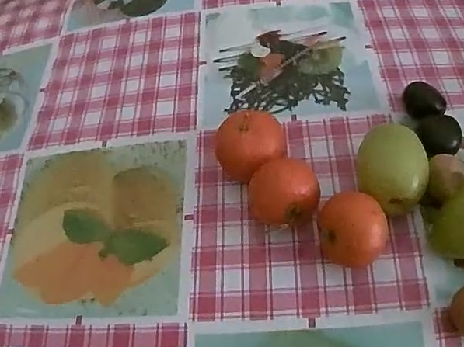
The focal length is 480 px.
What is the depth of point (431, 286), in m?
0.23
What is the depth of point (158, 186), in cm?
28.7
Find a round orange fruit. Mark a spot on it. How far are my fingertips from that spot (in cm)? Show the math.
Where the fingertips would meet: at (204, 343), depth ≈ 13.1 cm
Round orange fruit: at (250, 140), depth ≈ 25.2 cm
Ahead = object depth - fingertip depth = 25.2 - 13.1 = 12.1 cm
Right of the fingertips ≈ 2.5 cm
Down from the fingertips ≈ -7.7 cm
Total distance = sqrt(ahead^2 + right^2 + down^2) = sqrt(12.1^2 + 2.5^2 + (-7.7)^2) = 14.6 cm
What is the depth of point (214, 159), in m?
0.29
